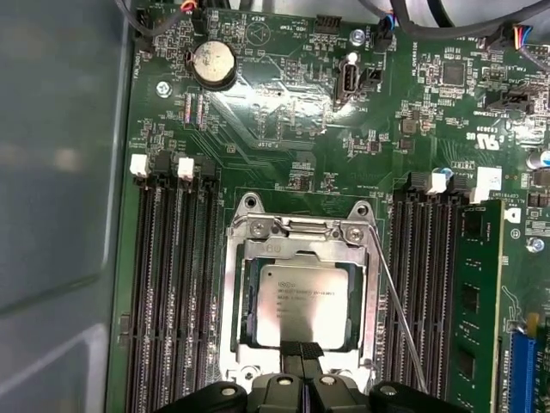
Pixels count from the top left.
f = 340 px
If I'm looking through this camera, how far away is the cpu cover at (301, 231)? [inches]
6.4 inches.
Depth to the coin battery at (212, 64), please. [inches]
6.4 inches.
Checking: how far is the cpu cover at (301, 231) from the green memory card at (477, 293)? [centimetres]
8.3 centimetres.
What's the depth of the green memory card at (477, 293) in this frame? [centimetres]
15.0 centimetres.
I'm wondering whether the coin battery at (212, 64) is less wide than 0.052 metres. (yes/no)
Yes.
